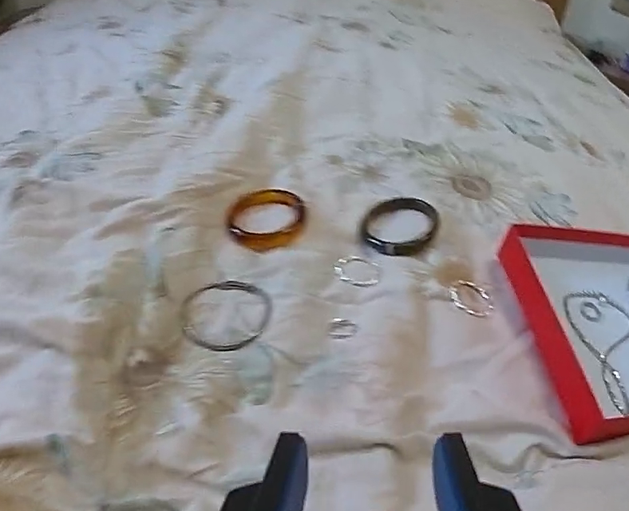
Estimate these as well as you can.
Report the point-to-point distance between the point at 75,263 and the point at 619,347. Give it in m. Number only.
0.480
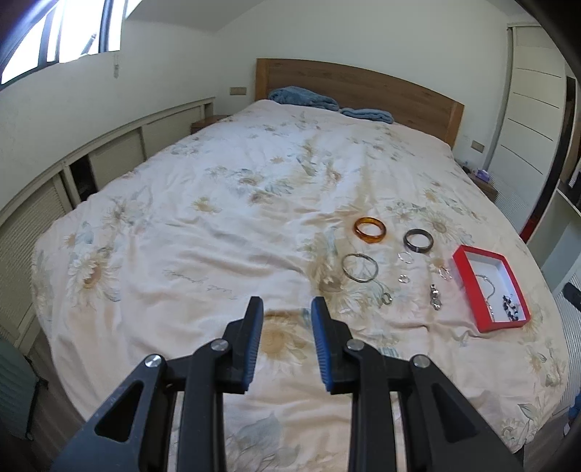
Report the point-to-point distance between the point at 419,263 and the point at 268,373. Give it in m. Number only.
0.376
